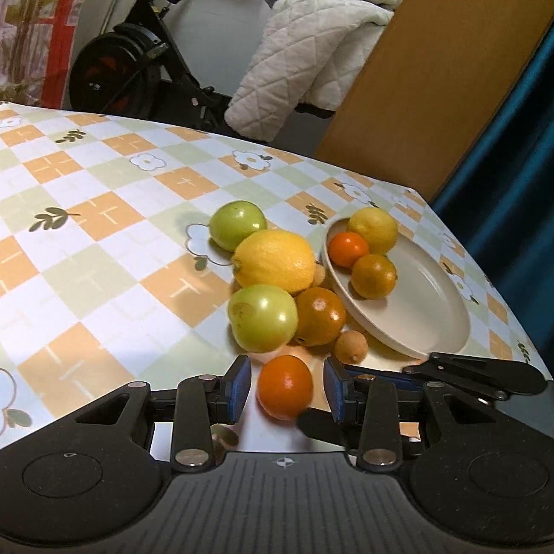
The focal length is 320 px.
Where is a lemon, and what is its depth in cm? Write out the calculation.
Position in the image: (272, 256)
Endpoints: (233, 254), (315, 266)
Apparent size = √((315 − 233)² + (266 − 254)²) = 83 px
Real size ≈ 6.3 cm
Distance from the camera = focal length × real size / apparent size = 320 × 6.3 / 83 = 24.3 cm
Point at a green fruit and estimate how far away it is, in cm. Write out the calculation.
Position in the image: (237, 220)
Endpoints: (212, 239), (258, 207)
Apparent size = √((258 − 212)² + (239 − 207)²) = 56 px
Real size ≈ 4.7 cm
Distance from the camera = focal length × real size / apparent size = 320 × 4.7 / 56 = 26.9 cm
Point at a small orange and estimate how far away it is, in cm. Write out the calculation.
Position in the image: (284, 382)
Endpoints: (257, 387), (313, 387)
Apparent size = 313 − 257 = 56 px
Real size ≈ 3.3 cm
Distance from the camera = focal length × real size / apparent size = 320 × 3.3 / 56 = 18.9 cm
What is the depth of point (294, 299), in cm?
23.9
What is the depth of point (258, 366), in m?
0.22
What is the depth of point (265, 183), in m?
0.40
